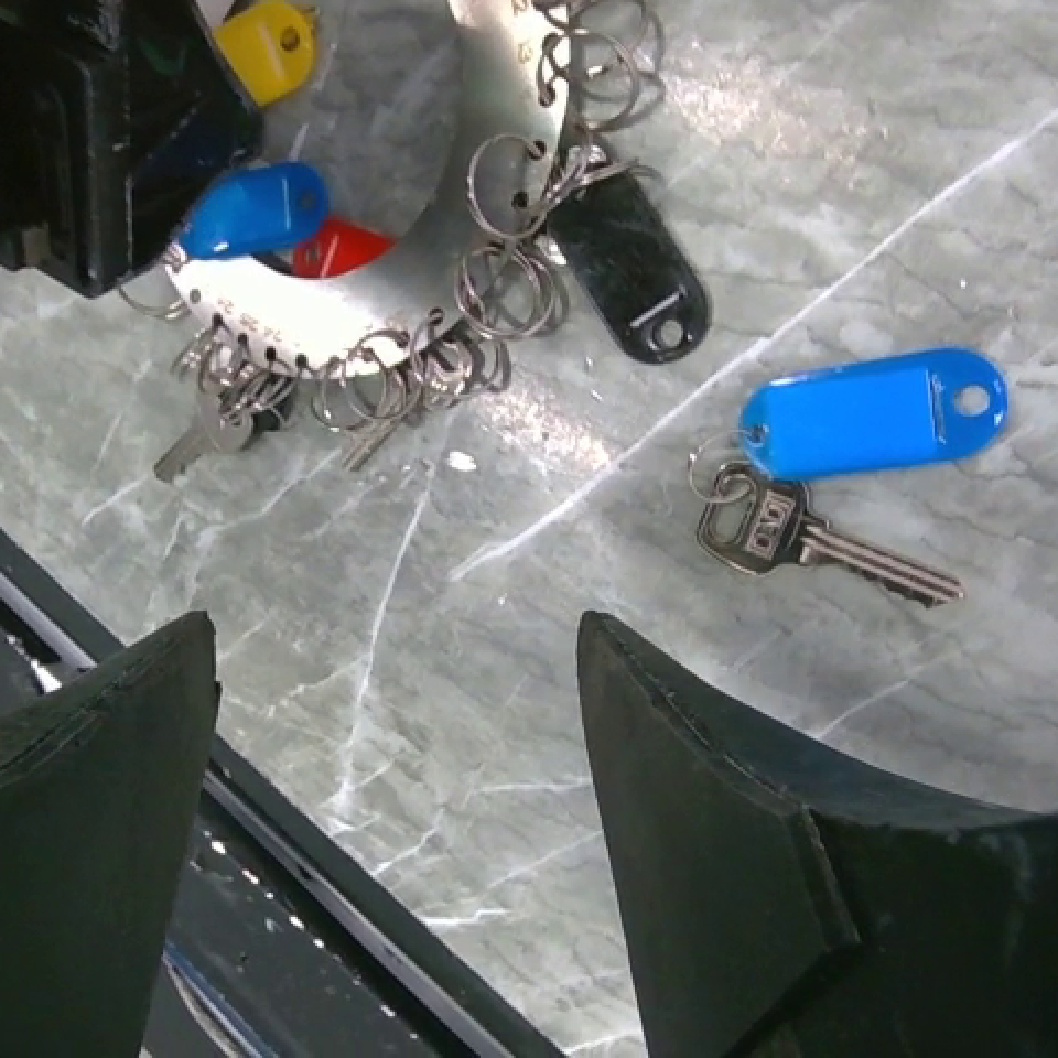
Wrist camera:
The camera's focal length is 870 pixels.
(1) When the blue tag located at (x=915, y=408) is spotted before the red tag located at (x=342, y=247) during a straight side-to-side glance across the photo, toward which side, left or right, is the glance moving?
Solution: left
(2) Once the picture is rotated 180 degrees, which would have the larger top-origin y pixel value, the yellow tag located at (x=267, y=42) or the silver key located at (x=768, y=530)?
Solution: the yellow tag
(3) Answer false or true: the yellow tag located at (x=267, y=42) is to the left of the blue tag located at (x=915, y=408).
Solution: true
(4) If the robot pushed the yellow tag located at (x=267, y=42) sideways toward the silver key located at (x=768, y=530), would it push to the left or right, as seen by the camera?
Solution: right
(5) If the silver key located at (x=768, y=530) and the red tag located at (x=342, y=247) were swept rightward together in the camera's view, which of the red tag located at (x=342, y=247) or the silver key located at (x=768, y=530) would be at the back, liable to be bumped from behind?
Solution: the red tag
